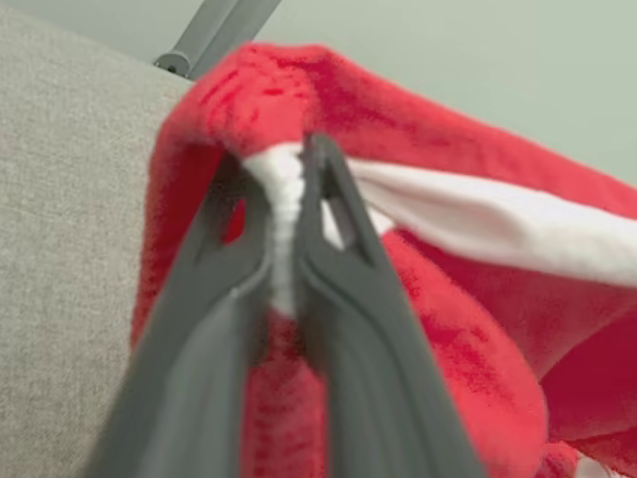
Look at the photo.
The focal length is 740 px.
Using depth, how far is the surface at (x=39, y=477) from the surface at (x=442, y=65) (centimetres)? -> Straight line: 69.8 cm.
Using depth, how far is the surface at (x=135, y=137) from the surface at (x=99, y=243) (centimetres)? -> Straight line: 8.3 cm.
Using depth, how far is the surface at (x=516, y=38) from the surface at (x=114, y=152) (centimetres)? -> Straight line: 61.6 cm.
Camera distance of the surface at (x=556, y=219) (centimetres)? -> Its depth is about 13.3 cm.
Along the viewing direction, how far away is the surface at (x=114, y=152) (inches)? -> The surface at (x=114, y=152) sits about 12.2 in away.
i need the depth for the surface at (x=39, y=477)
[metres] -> Close to 0.197 m.
